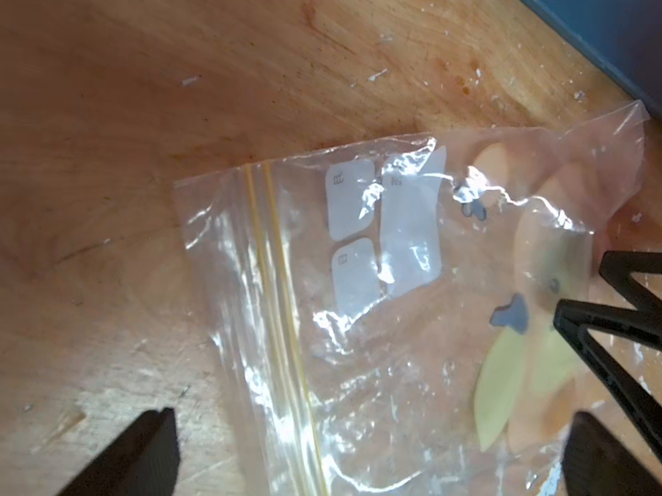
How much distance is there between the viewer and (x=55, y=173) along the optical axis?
123 millimetres

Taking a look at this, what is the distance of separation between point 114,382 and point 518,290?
0.167 m

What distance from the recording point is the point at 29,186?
0.397 ft

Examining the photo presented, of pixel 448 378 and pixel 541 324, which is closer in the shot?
pixel 448 378

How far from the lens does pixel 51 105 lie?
0.119 metres

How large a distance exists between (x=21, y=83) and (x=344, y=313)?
116 mm

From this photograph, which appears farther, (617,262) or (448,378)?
(617,262)

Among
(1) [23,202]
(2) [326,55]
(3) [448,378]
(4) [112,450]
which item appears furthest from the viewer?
(3) [448,378]

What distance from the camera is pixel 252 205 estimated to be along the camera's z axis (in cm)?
14.8

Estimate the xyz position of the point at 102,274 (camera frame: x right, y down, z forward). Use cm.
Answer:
(-6.2, 0.5, 13.3)

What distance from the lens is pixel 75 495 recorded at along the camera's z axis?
8.2cm

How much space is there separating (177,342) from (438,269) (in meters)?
0.101

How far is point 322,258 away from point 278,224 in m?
0.021

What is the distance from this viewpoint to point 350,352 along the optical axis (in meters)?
0.175

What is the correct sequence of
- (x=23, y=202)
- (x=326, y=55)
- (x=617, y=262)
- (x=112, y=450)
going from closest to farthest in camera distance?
(x=112, y=450) → (x=23, y=202) → (x=326, y=55) → (x=617, y=262)

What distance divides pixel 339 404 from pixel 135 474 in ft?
0.314

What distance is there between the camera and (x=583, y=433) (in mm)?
90

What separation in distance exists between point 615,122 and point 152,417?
24.7cm

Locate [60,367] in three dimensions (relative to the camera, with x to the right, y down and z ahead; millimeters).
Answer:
(-71, 28, 134)

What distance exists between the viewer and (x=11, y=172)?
0.389 ft

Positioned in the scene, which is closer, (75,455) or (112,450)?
(112,450)

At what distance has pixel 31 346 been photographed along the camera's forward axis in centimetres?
12.9

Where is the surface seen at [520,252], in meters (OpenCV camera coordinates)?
(0.091, 0.001, 0.210)
